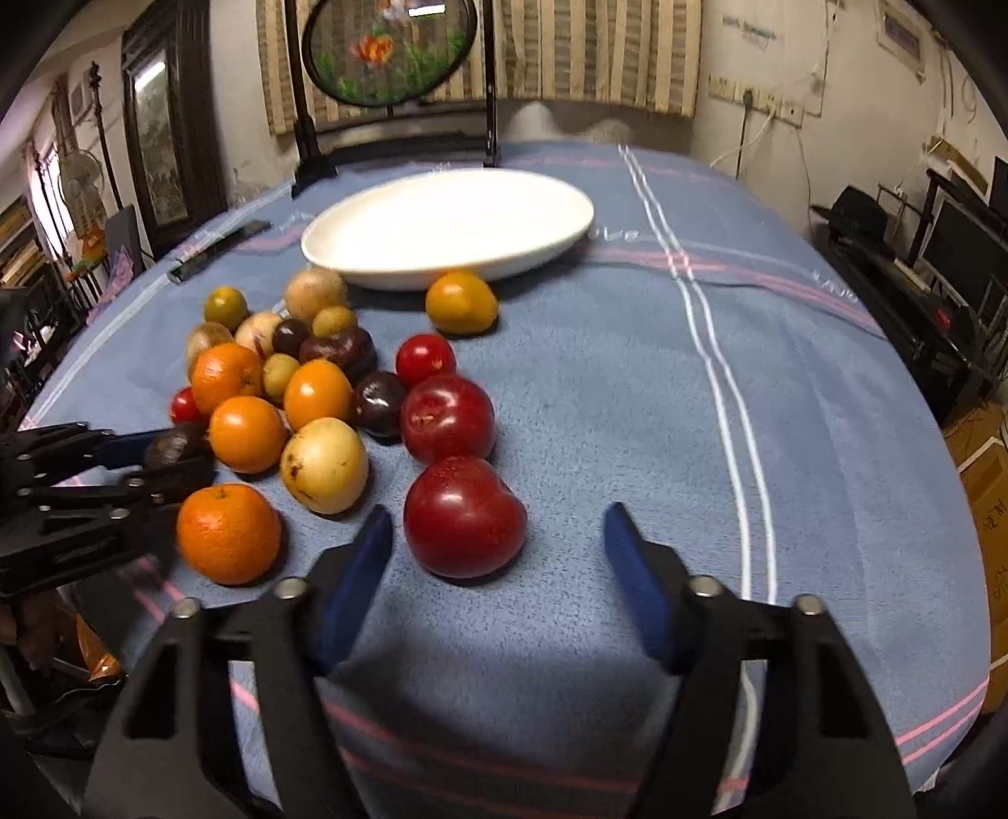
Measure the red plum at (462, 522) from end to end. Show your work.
Actual size ~ 4.1 cm
Edge pixels: (421, 473), (501, 569)
Size in pixels = sqrt((501 - 421)**2 + (569 - 473)**2) = 125 px
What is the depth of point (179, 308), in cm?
29.6
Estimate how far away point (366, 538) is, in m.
0.097
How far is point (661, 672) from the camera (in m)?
0.100
